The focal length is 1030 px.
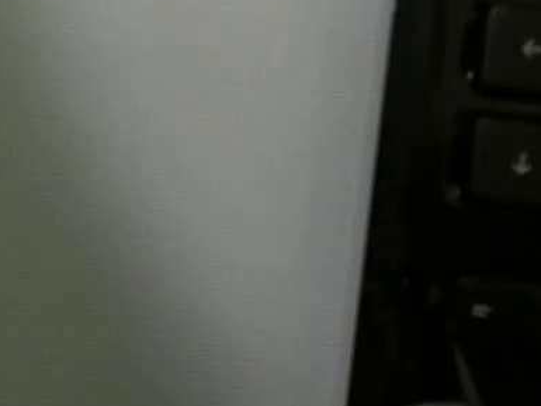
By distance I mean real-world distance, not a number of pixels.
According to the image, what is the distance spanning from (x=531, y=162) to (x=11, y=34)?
0.094 metres

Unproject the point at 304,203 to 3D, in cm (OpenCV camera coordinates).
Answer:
(0.6, 0.0, 18.6)

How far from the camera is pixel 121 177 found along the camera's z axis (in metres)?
0.187

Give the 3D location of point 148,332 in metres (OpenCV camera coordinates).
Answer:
(-0.022, 0.023, 0.186)

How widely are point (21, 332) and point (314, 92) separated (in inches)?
2.68

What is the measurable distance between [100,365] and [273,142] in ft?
0.167

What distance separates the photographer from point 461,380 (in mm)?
144

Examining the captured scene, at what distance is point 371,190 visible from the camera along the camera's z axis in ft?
0.588

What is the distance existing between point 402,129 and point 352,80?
0.016 meters

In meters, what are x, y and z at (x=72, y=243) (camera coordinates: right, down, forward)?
(-0.036, 0.008, 0.187)

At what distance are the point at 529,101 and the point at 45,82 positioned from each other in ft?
0.279

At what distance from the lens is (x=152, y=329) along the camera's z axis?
186 millimetres

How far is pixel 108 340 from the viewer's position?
0.609 ft

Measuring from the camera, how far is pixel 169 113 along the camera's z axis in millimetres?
187

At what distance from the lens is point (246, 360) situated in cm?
18.5

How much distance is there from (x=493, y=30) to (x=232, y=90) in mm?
47

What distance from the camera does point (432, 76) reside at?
17.6cm

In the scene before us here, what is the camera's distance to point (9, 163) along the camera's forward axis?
18.7 cm
